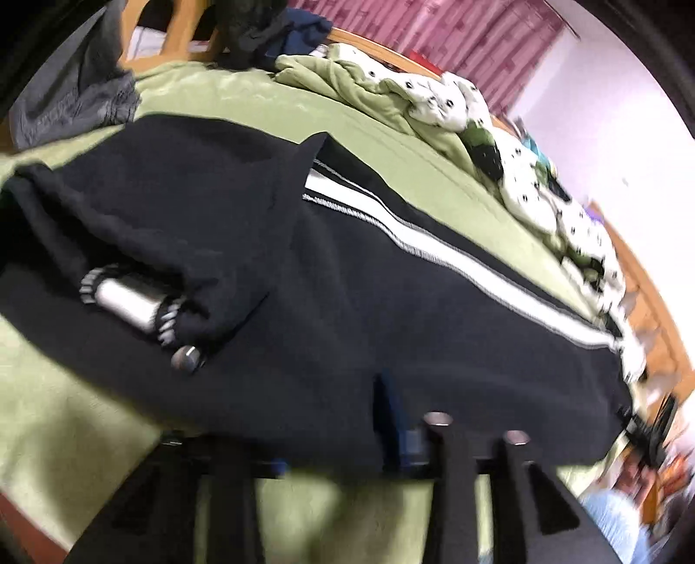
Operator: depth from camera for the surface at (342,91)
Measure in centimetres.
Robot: approx. 57.9cm
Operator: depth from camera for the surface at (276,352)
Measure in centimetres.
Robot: approx. 10.3cm
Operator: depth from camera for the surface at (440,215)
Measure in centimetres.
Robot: approx. 33.4cm
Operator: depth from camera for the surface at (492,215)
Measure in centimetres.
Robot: approx. 50.5cm
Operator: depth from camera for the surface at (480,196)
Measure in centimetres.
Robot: approx. 57.9cm
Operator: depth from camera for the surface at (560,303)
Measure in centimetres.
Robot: approx. 33.6cm
